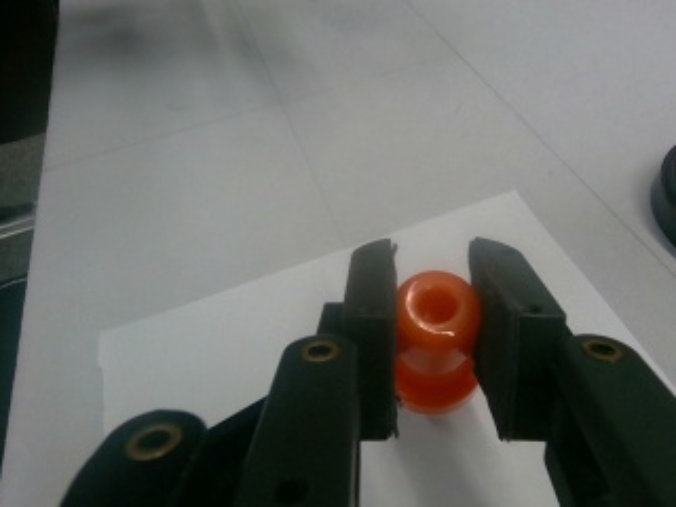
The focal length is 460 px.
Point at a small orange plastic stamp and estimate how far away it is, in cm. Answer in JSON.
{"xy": [438, 303], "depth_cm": 9.2}
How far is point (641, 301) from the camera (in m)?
0.139
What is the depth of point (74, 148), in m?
0.205
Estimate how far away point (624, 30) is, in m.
0.234
